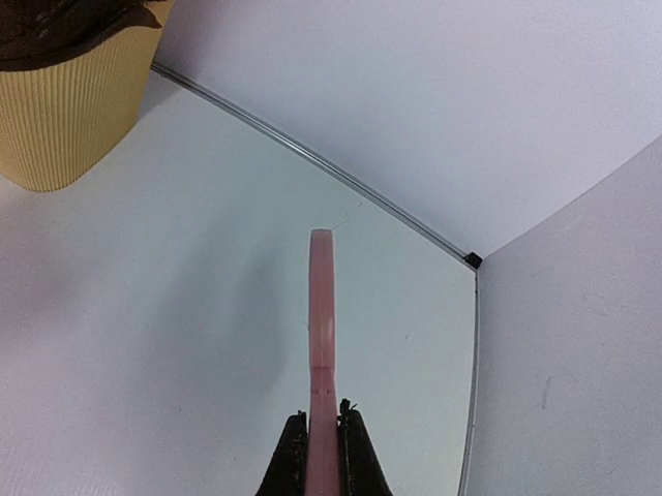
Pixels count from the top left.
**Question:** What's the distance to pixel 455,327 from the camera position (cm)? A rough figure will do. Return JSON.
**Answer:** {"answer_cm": 51}

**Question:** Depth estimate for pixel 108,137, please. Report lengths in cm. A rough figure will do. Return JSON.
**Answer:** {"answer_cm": 34}

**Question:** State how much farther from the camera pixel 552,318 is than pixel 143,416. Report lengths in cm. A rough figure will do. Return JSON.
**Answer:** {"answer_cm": 16}

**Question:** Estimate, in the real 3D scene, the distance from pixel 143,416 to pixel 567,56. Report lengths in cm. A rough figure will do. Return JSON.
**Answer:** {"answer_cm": 62}

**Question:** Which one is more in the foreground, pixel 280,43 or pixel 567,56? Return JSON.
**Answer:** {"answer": "pixel 567,56"}

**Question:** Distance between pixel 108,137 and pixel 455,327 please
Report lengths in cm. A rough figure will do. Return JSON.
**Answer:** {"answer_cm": 54}

